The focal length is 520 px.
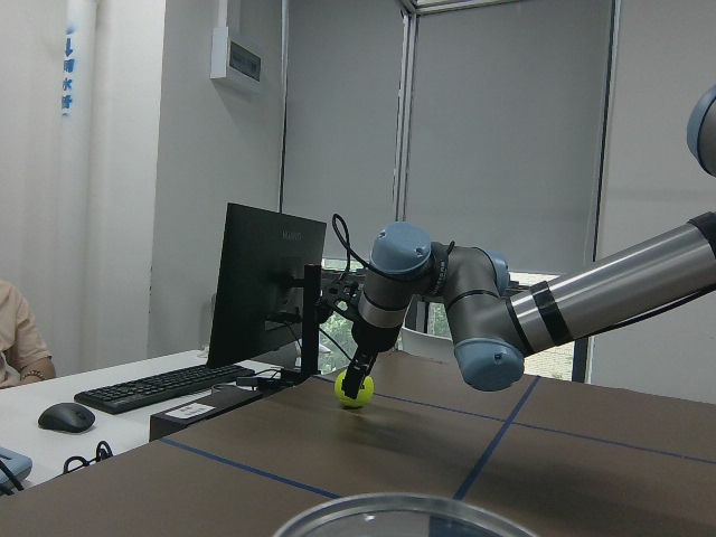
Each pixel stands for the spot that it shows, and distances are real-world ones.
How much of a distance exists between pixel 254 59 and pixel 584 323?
2.525 m

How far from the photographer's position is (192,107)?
2.396 meters

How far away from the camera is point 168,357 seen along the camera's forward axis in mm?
1605

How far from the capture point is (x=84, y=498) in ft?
1.775

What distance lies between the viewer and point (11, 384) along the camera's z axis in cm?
152.1

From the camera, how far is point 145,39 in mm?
2237

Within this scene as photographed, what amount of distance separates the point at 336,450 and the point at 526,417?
384 mm

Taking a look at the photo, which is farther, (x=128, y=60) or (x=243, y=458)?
(x=128, y=60)

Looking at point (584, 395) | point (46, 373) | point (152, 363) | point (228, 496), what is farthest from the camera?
point (46, 373)

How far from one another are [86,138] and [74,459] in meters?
2.035

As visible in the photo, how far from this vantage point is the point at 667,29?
2.057m

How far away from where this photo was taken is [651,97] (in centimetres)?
208.7

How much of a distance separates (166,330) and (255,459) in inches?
71.42

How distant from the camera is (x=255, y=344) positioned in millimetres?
1114

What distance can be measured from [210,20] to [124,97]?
0.566 meters

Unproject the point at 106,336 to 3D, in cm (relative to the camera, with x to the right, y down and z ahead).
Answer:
(-113.7, 29.7, 235.0)

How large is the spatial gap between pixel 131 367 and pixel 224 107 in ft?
5.105

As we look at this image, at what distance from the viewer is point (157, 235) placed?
225.0cm

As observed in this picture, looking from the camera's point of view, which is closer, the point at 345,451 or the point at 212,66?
the point at 345,451

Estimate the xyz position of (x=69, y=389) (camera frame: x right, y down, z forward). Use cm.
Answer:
(-67.3, 27.9, 121.1)

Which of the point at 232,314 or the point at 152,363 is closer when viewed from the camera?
the point at 232,314

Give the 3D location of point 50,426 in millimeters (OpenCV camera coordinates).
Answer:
(-580, 295, 977)

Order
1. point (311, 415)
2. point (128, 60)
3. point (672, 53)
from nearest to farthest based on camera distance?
point (311, 415) < point (672, 53) < point (128, 60)
